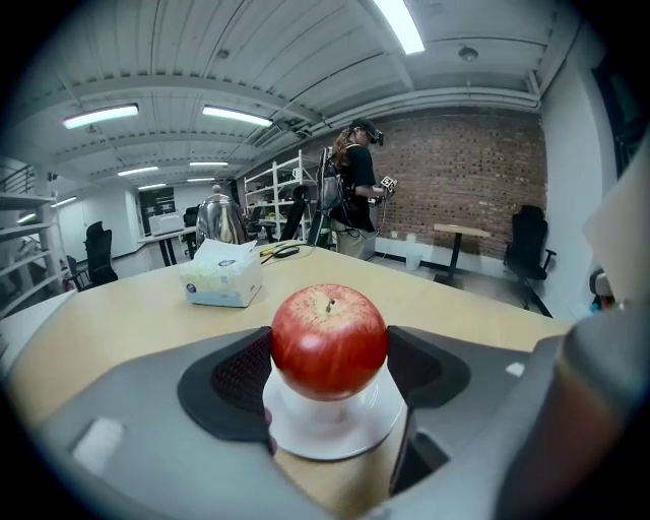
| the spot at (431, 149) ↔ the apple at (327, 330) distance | 2.80 m. |
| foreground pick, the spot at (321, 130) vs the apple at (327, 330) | The apple at (327, 330). |
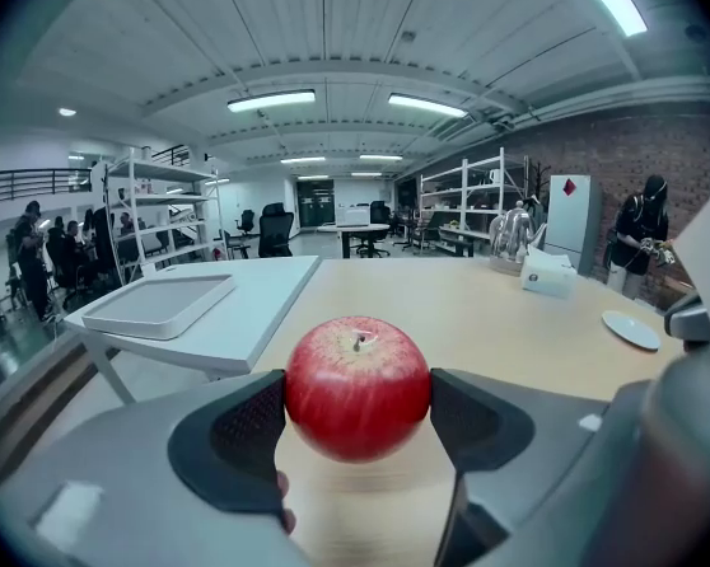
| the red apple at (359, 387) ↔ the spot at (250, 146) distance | 5.46 m. |
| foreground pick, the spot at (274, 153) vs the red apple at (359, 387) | The red apple at (359, 387). |
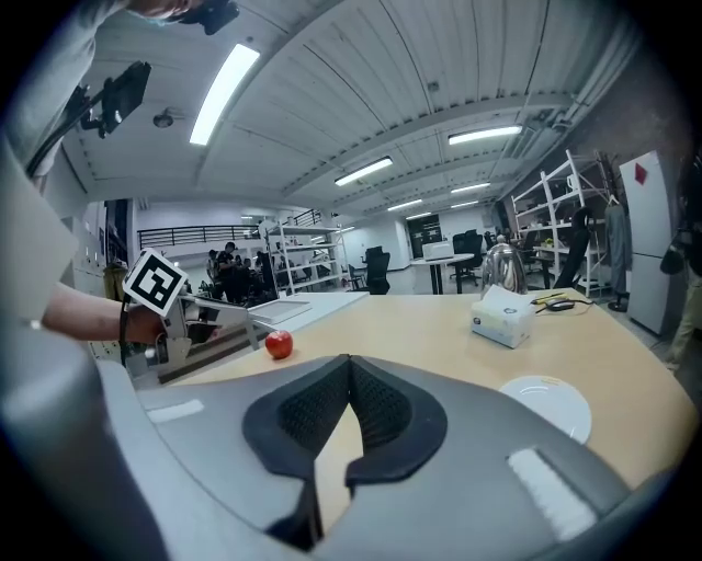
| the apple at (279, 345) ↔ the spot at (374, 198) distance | 5.14 m. |
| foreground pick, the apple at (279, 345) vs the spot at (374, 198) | The apple at (279, 345). |
